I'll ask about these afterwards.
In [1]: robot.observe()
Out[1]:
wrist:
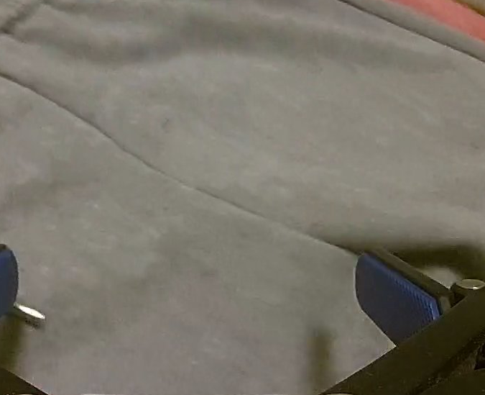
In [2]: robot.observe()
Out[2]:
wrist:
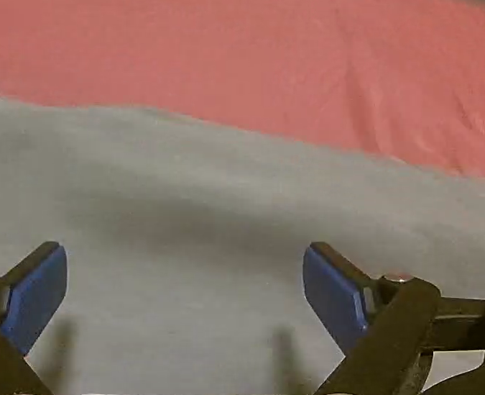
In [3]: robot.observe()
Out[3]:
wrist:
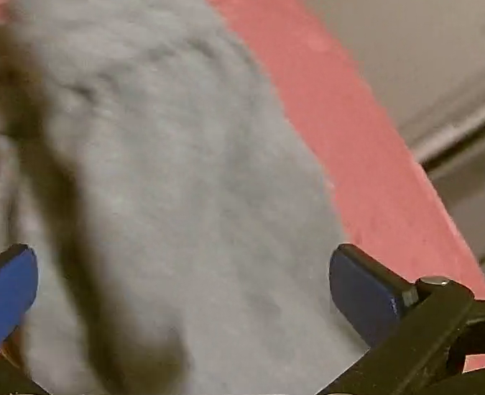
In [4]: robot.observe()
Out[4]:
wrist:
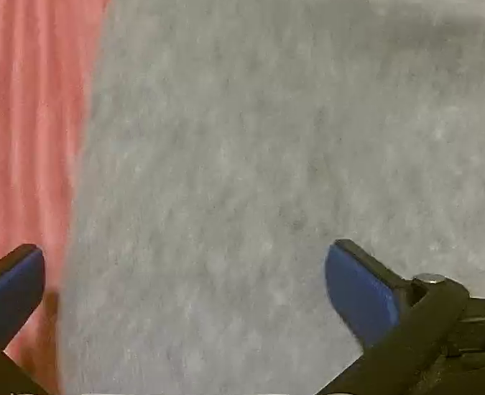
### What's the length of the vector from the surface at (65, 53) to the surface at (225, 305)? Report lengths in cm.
16.9

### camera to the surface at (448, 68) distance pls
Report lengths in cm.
19.9

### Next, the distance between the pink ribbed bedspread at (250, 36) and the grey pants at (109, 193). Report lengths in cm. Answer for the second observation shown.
20.5

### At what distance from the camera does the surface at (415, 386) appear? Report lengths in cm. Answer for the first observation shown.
7.2

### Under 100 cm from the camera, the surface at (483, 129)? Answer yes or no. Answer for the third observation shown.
no

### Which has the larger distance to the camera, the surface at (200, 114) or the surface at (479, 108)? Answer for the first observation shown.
surface at (479, 108)

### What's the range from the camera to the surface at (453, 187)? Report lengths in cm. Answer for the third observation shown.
161.8

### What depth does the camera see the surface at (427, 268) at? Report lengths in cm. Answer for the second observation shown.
19.4

